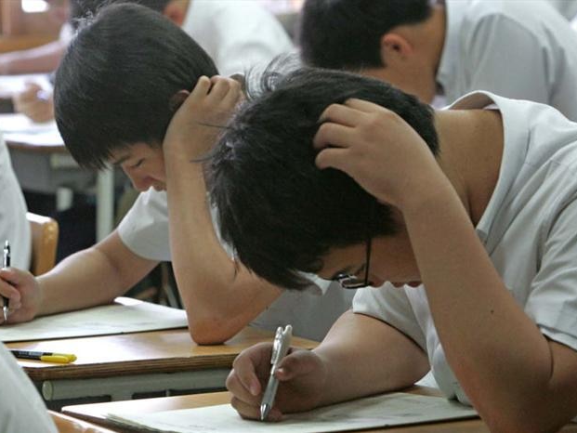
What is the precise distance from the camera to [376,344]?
3.27 m

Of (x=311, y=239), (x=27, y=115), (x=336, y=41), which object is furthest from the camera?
(x=27, y=115)

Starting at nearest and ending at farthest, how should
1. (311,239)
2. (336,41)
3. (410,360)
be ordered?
(311,239), (410,360), (336,41)

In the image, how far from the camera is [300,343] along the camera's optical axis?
3.74 metres

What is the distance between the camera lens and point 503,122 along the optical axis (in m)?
2.84

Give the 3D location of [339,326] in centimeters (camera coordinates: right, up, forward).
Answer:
(7, -15, 341)

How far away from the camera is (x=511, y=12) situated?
5347 millimetres

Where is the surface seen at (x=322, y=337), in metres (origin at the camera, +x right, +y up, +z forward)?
(0.06, -0.21, 4.26)

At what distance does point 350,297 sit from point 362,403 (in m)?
1.08

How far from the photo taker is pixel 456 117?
110 inches

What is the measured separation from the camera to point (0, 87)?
33.5 ft

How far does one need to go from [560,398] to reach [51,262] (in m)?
2.50

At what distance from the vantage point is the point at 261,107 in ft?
8.46

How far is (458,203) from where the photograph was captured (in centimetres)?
254

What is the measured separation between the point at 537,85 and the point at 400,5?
0.37 m

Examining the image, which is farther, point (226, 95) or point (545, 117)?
point (226, 95)

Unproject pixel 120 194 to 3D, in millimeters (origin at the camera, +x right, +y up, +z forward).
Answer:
(-611, 79, 8842)

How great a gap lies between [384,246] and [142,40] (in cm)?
144

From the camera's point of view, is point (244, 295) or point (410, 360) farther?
point (244, 295)

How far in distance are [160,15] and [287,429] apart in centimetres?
148

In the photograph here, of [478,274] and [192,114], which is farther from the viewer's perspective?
[192,114]

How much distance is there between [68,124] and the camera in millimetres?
3895

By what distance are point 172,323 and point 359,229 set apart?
5.50ft
